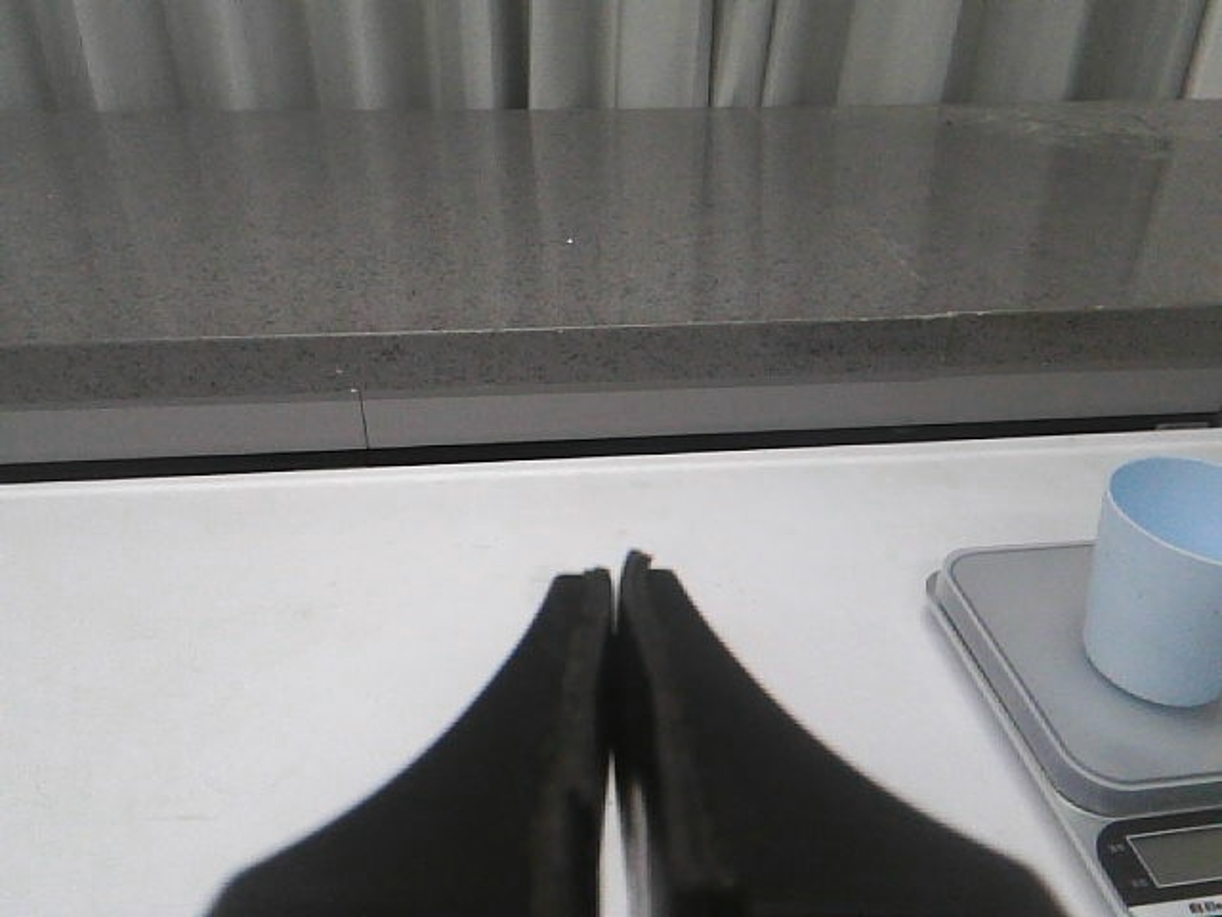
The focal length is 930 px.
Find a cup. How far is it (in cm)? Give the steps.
Position in the image: (1152, 635)
Opposite edges: (1152, 459), (1152, 700)
Size in pixels = 700 - 459 = 241 px
True size ≈ 9.8 cm
Depth = focal length × true size / size in pixels = 930 × 9.8 / 241 = 37.8 cm
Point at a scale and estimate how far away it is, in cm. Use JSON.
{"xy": [1127, 768], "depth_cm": 36.3}
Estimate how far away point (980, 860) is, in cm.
6.1
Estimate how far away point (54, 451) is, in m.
0.589
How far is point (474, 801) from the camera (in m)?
0.069
